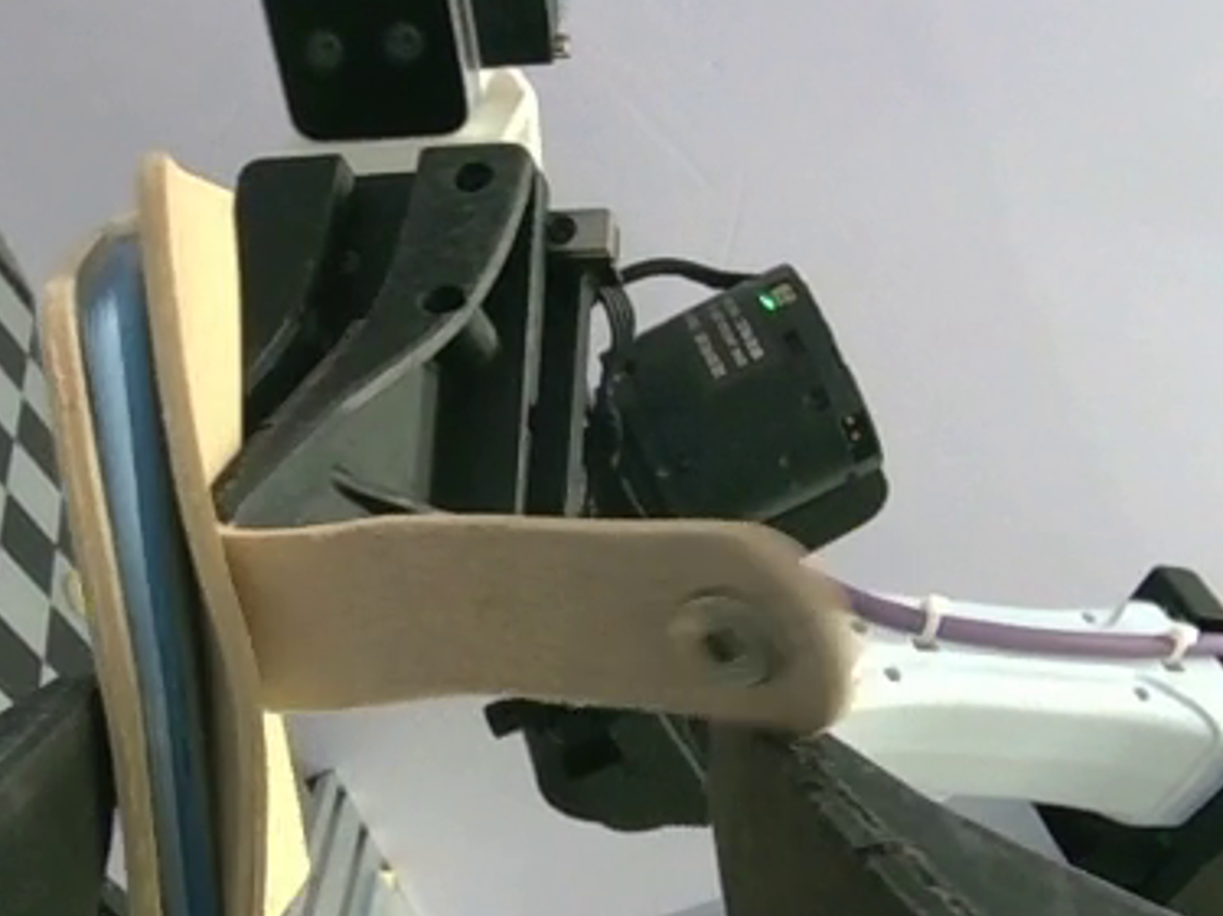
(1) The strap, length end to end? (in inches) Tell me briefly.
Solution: The longest visible dimension of the strap is 2.2 inches.
